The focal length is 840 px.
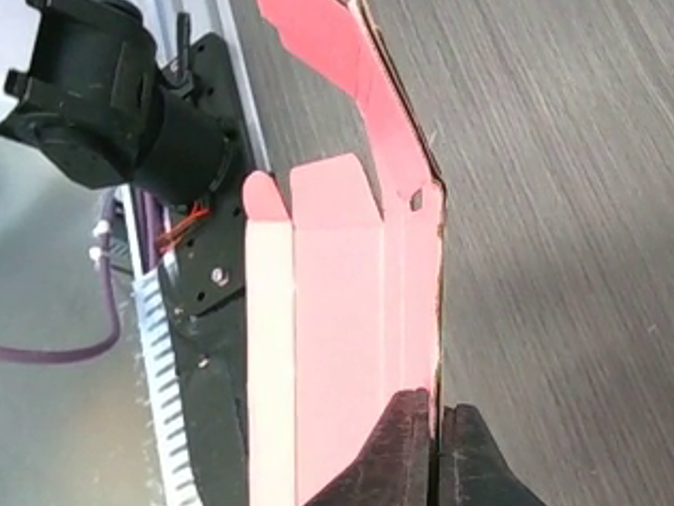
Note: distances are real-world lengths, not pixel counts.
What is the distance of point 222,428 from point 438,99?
226 millimetres

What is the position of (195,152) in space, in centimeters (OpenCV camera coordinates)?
(-8.4, -6.0, 52.4)

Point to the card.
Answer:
[342,314]

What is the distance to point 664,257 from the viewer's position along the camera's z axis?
36.5 centimetres

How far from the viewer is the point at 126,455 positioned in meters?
0.538

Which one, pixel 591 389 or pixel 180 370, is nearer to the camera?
pixel 591 389

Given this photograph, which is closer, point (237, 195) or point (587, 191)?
point (587, 191)

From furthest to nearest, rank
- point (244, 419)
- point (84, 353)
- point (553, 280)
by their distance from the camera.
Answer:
point (84, 353), point (244, 419), point (553, 280)

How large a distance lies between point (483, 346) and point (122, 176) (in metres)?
0.226

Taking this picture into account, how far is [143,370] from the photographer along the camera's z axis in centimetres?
55.2

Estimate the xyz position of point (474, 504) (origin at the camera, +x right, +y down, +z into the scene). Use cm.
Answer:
(1.5, 2.8, 9.0)

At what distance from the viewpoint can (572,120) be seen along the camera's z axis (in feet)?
1.364

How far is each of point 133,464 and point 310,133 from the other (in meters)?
0.233

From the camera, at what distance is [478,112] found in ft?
1.489

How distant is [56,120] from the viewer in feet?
1.467

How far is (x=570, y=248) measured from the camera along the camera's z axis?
395 mm

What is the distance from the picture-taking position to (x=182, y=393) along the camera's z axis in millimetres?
523
